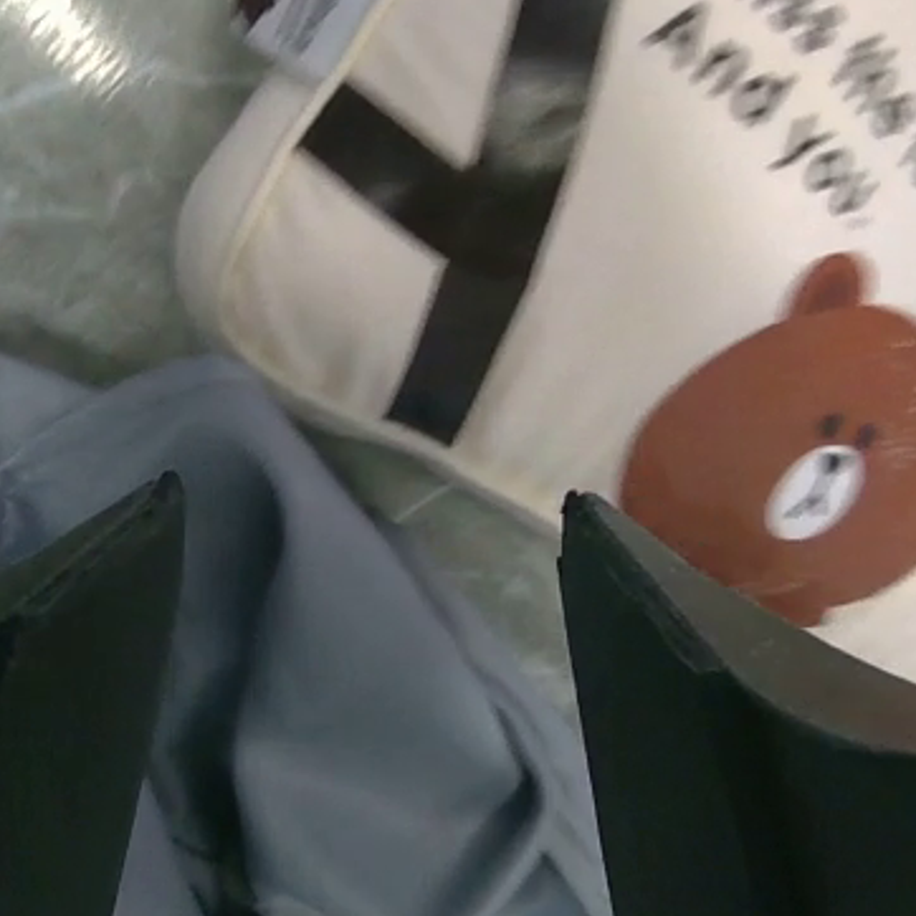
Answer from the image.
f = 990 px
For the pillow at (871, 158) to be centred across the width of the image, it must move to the left.
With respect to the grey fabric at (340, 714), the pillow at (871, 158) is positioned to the right in the frame.
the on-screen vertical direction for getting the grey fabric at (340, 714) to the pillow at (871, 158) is up
